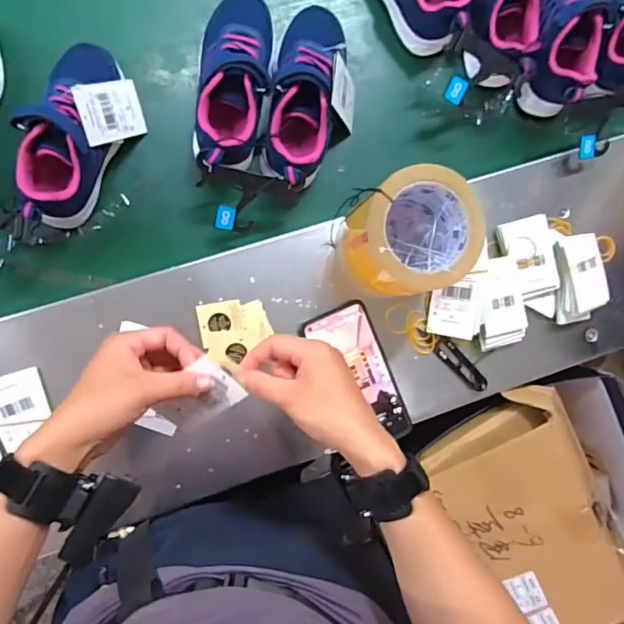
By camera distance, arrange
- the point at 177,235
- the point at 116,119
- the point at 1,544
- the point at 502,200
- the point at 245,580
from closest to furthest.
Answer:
the point at 1,544 → the point at 245,580 → the point at 116,119 → the point at 177,235 → the point at 502,200

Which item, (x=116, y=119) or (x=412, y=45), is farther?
(x=412, y=45)

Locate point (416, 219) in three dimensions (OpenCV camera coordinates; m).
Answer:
(0.102, -0.089, 0.503)

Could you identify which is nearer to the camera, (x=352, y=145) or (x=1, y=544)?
(x=1, y=544)

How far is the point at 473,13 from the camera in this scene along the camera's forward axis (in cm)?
54.4

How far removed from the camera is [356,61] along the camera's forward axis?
1.864 feet

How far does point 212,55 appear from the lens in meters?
0.489

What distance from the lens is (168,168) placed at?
1.734ft

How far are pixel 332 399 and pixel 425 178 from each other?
0.696 feet

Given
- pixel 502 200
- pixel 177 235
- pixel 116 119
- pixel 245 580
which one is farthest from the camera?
pixel 502 200

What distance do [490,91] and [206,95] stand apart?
12.55 inches

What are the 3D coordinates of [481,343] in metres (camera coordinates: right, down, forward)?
(0.187, 0.038, 0.553)

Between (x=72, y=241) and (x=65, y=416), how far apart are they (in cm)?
23.1

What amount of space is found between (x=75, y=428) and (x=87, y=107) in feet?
0.969

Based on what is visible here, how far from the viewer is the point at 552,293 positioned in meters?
0.578

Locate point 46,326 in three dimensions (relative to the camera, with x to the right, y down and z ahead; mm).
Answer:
(-260, 15, 467)

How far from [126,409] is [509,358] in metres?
0.427

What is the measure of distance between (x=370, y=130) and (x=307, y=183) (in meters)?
0.095

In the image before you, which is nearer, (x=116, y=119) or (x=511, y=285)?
(x=116, y=119)

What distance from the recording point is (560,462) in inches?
21.56

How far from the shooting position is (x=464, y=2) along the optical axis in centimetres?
52.4

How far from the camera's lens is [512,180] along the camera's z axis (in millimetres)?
597

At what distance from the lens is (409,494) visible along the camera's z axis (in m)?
0.334
